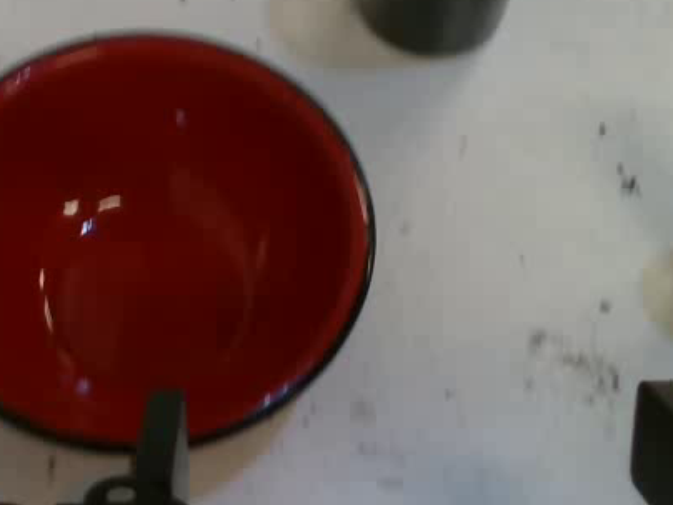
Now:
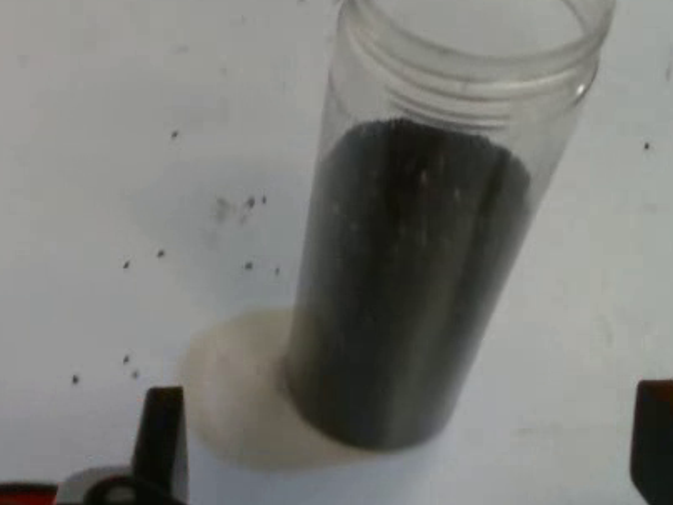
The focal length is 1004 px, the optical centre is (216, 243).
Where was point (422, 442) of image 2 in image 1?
[473, 48]
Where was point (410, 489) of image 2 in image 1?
[456, 85]
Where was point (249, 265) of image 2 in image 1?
out of view
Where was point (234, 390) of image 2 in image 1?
[314, 10]
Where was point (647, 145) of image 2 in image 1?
out of view
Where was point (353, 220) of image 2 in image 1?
out of view
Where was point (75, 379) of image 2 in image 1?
out of view
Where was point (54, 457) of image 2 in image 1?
hidden
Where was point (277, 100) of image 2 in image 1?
out of view
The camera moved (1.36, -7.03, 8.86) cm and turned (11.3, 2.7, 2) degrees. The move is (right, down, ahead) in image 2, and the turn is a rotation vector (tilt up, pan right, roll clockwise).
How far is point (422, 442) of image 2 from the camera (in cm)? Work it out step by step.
In image 1: (473, 48)
Lens distortion: small
Corrected for the turn = (473, 48) rotated by (-11.3, -2.7, -2) degrees = (415, 242)
Shift in y = 242 - 442 = -200 px
Pixels from centre = 242 - 243 = -1 px
Depth = (focal length · move down - pixels from centre · move ahead) / shift = (1004 · (-7.03) - (-1) · 8.86) / (-200) = (-7058.12 - (-8.86)) / (-200) = -7049.26 / (-200) = 35.2 cm
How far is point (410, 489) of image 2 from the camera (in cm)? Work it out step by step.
In image 1: (456, 85)
Lens distortion: small
Corrected for the turn = (456, 85) rotated by (-11.3, -2.7, -2) degrees = (402, 278)
Shift in y = 278 - 489 = -211 px
Pixels from centre = 278 - 243 = 35 px
Depth = (focal length · move down - pixels from centre · move ahead) / shift = (1004 · (-7.03) - 35 · 8.86) / (-211) = (-7058.12 - 310.1) / (-211) = -7368.22 / (-211) = 34.9 cm
